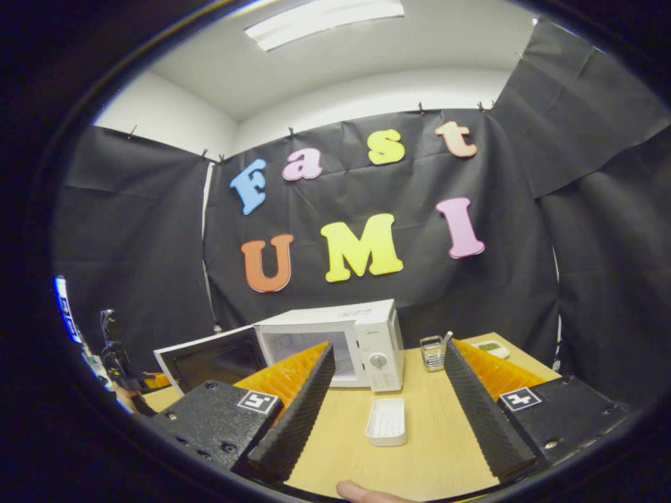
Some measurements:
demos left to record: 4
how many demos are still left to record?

4 demos

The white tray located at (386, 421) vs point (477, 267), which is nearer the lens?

The white tray located at (386, 421).

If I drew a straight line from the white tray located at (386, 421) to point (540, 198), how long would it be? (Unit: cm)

110.3 cm.

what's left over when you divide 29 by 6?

dividing 29 by 6 leaves a remainder of 5.

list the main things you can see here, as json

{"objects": ["microwave", "white tray", "table", "gripper jaws", "colorful letters", "black curtains", "ceiling light", "small wire basket", "fingertip"]}

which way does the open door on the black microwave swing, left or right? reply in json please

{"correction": "the microwave is white, not black", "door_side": "left"}

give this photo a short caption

robot gripper facing an open microwave

